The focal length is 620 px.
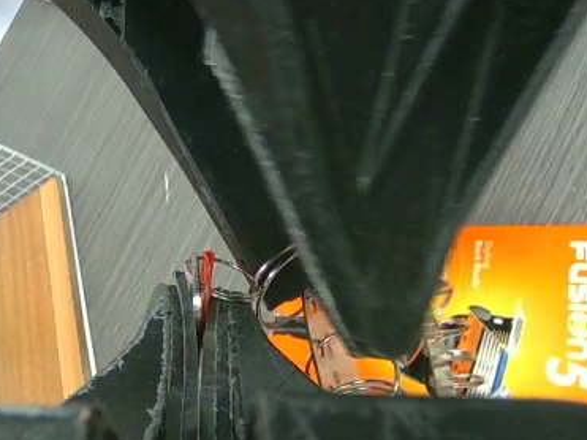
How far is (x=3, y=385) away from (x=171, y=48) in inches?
16.09

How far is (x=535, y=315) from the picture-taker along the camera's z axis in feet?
0.947

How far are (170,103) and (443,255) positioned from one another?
0.062m

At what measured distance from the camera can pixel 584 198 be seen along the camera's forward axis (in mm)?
317

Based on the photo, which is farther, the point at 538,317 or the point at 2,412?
the point at 538,317

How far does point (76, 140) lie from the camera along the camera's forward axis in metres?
0.518

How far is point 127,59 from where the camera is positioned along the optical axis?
0.124m

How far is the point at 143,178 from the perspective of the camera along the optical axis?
46.4cm

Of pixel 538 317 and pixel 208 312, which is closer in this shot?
pixel 208 312

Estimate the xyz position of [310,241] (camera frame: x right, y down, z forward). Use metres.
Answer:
(0.003, 0.004, 0.106)

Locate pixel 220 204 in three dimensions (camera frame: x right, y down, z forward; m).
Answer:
(-0.016, -0.003, 0.137)

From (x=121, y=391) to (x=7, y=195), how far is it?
0.473 m

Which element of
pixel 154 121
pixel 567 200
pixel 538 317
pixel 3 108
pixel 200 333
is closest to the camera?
pixel 200 333

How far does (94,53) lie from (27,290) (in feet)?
0.731

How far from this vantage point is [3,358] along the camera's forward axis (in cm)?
45.6

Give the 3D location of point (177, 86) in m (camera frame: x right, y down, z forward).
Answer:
(-0.024, -0.028, 0.127)

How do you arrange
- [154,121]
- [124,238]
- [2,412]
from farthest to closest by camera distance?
[124,238], [154,121], [2,412]

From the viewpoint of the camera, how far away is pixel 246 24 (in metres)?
0.084

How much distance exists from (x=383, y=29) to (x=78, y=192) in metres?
0.438

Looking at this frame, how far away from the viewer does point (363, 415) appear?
0.034 meters

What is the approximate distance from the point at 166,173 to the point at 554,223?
26.1 cm

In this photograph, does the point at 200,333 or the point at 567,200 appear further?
the point at 567,200

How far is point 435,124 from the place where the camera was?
4.36 inches
